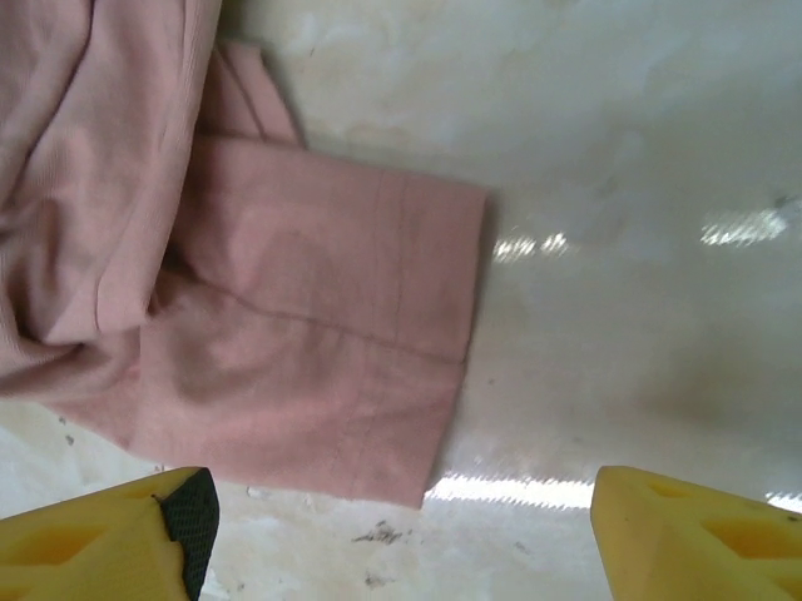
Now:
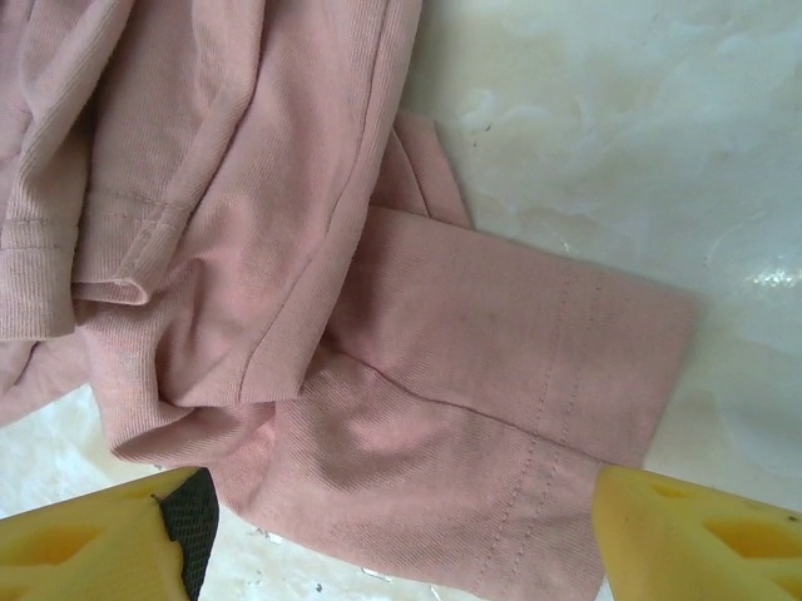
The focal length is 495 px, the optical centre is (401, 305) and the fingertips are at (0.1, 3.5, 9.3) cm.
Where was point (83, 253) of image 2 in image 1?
out of view
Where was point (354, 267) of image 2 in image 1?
[199, 196]
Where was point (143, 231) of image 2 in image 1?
out of view
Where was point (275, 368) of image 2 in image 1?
[121, 293]
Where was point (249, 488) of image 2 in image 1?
[133, 424]
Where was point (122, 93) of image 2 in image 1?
out of view
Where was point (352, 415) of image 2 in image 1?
[212, 338]
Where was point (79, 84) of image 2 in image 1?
out of view
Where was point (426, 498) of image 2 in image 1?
[279, 409]
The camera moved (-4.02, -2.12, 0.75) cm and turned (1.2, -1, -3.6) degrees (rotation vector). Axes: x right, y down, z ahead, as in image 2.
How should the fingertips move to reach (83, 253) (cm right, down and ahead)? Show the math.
In image 1: out of view, so can't triangulate
Estimated depth ≈ 11.4 cm
Right of the camera = (x - centre x) · depth / focal length = (83 - 401) · 11.4 / 495 = -7.3 cm
Down from the camera = (y - centre y) · depth / focal length = (253 - 305) · 11.4 / 495 = -1.2 cm
Offset = (right, down, depth) - fingertips = (-7.3, -1.2, 11.4) - (0.1, 3.5, 9.3) = (-7.4, -4.7, 2.1) cm
Between the fingers? no
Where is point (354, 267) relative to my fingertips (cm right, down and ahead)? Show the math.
In image 1: (199, 196)
Lens distortion: small
Corrected for the turn = (199, 196) rotated by (-1.2, 1, 3.6) degrees = (217, 195)
Disparity in x = 217 - 354 = -137 px
Pixels from centre = 217 - 401 = -184 px
Depth = (focal length · move right - pixels from centre · move ahead) / disparity = (495 · (-4.02) - (-184) · 0.75) / (-137) = (-1989.9 - (-138)) / (-137) = -1851.9 / (-137) = 13.5 cm
Right of the camera = (x - centre x) · depth / focal length = (354 - 401) · 13.5 / 495 = -1.3 cm
Down from the camera = (y - centre y) · depth / focal length = (267 - 305) · 13.5 / 495 = -1.0 cm
Offset = (right, down, depth) - fingertips = (-1.3, -1.0, 13.5) - (0.1, 3.5, 9.3) = (-1.4, -4.5, 4.2) cm
Between the fingers? no
